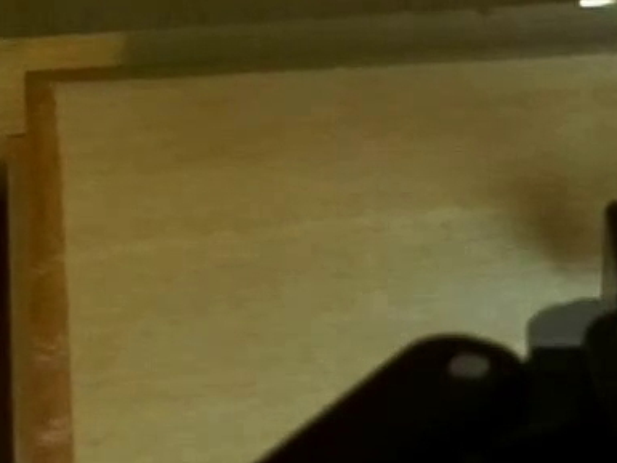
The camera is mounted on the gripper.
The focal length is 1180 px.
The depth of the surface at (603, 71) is 187 millimetres.
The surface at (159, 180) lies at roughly 198 millimetres from the camera.
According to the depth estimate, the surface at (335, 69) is 194 millimetres from the camera.
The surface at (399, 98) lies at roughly 191 millimetres from the camera.
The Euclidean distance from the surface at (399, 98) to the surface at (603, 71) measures 34 millimetres.
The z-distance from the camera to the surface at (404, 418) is 112 millimetres.
